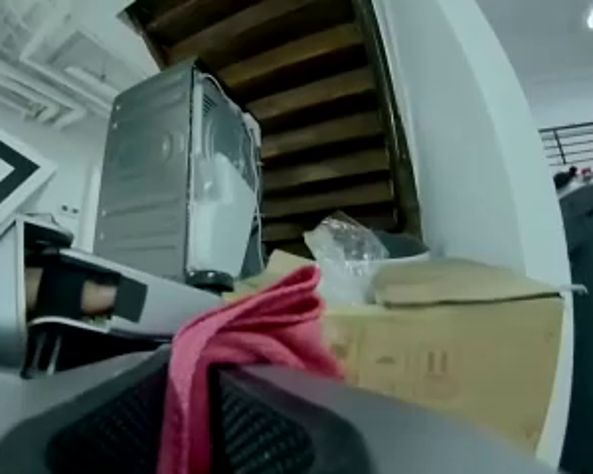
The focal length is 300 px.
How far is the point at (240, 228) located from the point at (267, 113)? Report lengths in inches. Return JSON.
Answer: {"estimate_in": 42.2}
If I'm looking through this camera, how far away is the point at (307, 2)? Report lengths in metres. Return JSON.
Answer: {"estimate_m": 1.341}
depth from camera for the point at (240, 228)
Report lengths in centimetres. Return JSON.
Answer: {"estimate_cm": 107.2}
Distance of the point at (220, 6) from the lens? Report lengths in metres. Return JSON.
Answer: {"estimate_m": 1.390}
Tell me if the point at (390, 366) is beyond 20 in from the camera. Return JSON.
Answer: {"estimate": false}
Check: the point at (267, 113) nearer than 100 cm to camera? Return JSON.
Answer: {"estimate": false}
